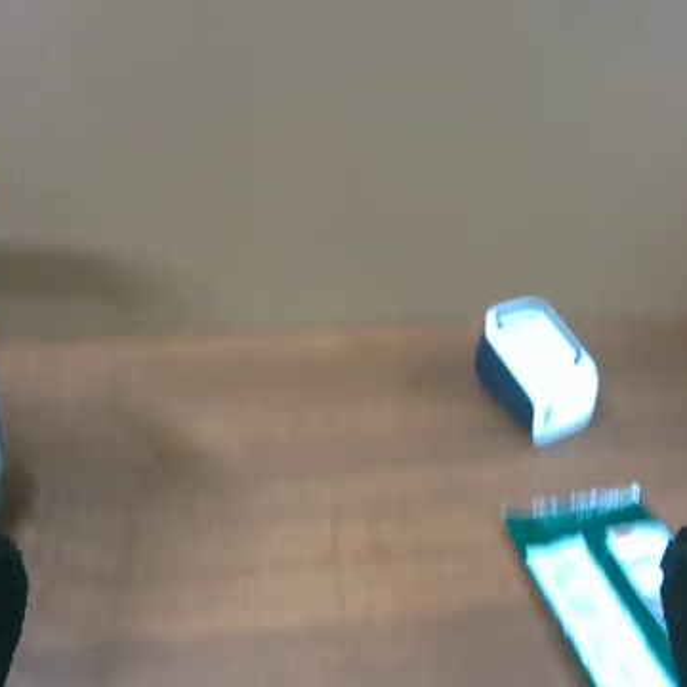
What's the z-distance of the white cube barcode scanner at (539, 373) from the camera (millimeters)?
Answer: 609mm
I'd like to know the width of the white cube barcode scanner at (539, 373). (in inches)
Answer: 4.1in
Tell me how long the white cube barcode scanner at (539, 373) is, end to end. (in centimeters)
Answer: 15.4cm
